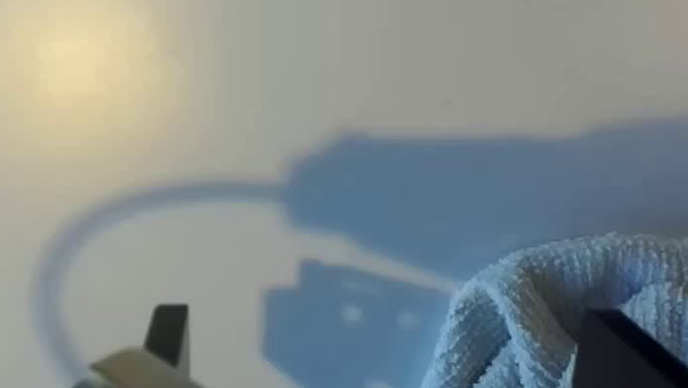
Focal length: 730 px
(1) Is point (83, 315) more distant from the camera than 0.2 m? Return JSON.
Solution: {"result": true}
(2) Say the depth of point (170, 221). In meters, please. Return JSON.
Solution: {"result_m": 0.291}
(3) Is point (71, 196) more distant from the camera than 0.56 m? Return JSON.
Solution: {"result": false}
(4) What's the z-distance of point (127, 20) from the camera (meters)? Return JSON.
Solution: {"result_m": 0.280}
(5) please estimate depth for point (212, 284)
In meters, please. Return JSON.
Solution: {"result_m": 0.296}
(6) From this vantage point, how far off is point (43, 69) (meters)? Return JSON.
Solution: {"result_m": 0.279}
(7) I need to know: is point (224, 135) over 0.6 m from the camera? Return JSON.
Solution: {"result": false}
